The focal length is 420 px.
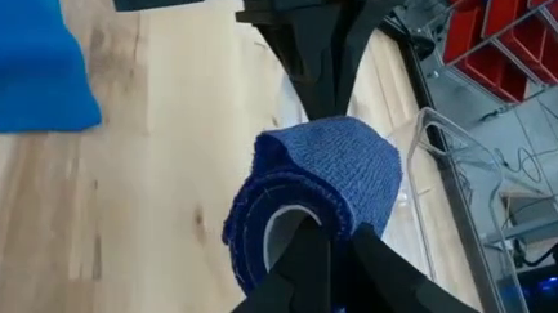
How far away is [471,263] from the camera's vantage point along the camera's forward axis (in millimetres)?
545

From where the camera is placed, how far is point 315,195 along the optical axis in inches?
3.97

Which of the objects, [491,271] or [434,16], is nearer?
[491,271]

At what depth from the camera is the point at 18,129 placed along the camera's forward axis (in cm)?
24.7

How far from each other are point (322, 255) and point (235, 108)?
306mm

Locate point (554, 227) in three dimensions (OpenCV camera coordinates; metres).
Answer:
(1.721, 0.443, 2.503)

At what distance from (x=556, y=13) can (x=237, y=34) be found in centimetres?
300.0

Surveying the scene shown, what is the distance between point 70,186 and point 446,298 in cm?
24.2

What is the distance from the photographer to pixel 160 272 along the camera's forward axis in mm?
267

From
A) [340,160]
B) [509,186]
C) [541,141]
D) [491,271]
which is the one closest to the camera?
[340,160]

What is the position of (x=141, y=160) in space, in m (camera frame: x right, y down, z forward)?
(-0.095, 0.003, 0.293)

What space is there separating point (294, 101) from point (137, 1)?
29.7 cm

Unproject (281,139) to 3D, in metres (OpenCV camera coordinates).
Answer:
(0.001, -0.004, 0.109)

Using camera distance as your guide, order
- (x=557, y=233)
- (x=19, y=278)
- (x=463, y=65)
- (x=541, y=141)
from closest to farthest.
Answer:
(x=19, y=278) < (x=557, y=233) < (x=463, y=65) < (x=541, y=141)

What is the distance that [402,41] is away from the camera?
2.353ft

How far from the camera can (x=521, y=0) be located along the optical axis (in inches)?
105.47

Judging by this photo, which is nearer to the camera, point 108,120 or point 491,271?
point 108,120

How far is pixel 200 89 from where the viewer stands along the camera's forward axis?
14.19 inches

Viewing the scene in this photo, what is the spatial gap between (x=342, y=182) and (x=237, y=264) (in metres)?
0.039

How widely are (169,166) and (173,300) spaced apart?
0.094 meters

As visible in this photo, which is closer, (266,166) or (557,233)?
(266,166)

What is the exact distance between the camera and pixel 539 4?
2.565 m

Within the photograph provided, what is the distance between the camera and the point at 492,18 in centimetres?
279.1
